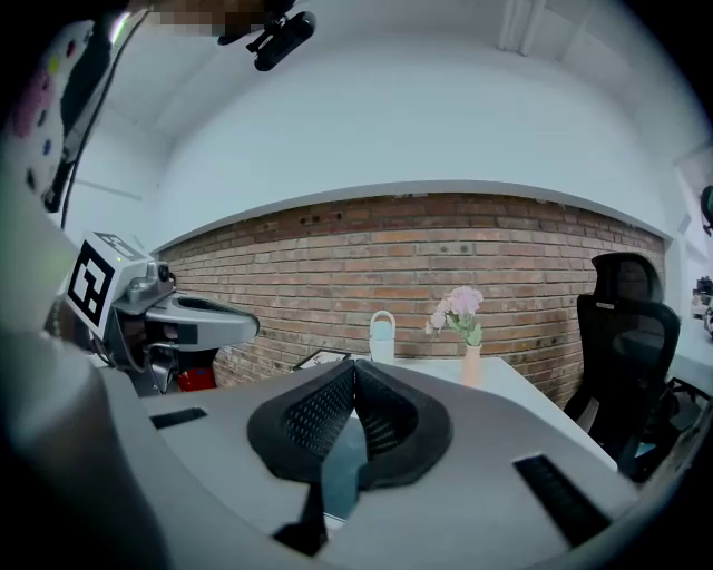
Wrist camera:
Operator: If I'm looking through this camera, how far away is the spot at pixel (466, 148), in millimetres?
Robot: Roughly 480mm.
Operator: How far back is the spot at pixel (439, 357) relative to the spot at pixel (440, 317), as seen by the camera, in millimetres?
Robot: Roughly 183mm.
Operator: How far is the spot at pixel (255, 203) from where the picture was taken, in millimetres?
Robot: Roughly 698mm.
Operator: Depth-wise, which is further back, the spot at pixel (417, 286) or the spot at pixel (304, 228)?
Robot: The spot at pixel (304, 228).
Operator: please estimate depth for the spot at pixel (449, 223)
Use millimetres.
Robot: Roughly 626mm.
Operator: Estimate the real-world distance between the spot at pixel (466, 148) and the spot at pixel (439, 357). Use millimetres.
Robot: Roughly 847mm.
